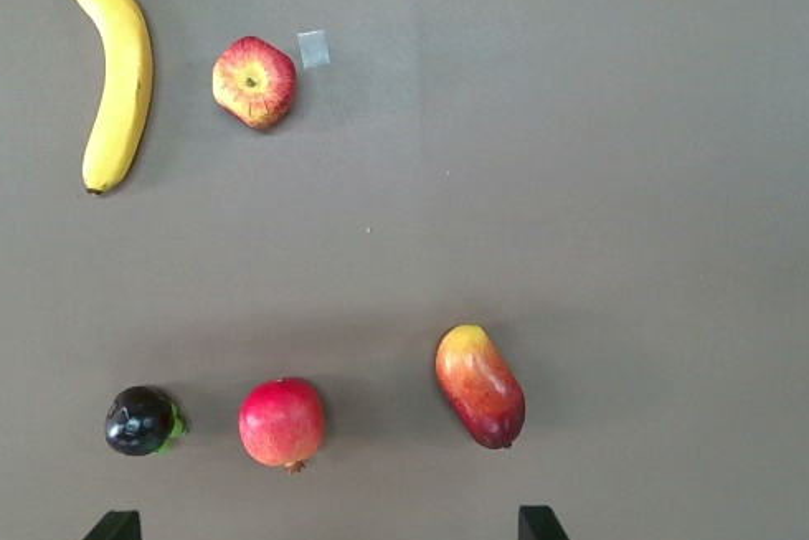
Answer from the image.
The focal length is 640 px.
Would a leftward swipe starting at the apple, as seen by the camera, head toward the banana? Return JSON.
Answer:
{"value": "yes"}
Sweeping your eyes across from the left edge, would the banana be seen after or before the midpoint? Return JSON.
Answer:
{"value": "before"}
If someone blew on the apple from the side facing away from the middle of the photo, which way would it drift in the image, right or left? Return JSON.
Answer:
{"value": "right"}
